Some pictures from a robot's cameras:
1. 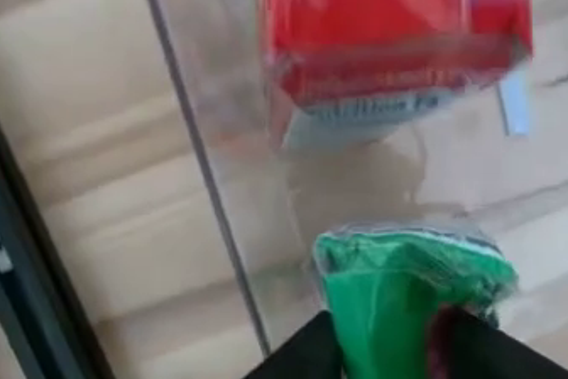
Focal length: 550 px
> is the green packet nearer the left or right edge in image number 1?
right
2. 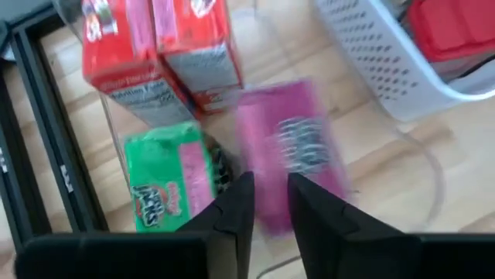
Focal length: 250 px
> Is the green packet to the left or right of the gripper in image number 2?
left
